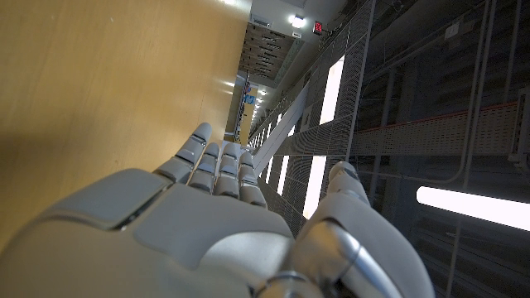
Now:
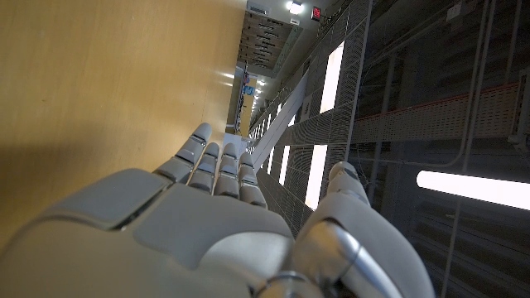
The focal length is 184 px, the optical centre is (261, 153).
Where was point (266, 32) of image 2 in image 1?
[268, 44]
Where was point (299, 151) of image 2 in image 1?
[298, 162]
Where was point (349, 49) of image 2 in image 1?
[349, 63]
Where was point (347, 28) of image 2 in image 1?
[347, 43]
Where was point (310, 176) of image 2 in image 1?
[308, 188]
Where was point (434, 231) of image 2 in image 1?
[434, 248]
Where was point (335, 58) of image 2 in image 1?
[336, 71]
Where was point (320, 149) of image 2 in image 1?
[319, 160]
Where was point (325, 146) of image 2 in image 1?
[324, 158]
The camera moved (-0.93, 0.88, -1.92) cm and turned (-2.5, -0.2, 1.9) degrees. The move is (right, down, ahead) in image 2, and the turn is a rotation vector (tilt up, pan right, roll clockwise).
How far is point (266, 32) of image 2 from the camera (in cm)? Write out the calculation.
Match in image 1: (268, 44)
Lens distortion: small, but non-square pixels can throw off triangulation
Estimated depth ≈ 771.3 cm
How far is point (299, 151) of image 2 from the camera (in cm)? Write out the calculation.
Match in image 1: (298, 162)
Lens distortion: small
With the camera's turn undone = (298, 162) rotated by (2.5, 0.2, -1.9) degrees = (299, 153)
Shift in y = 153 − 151 = 2 px, too small to triangulate
Estimated depth ≈ 535.3 cm
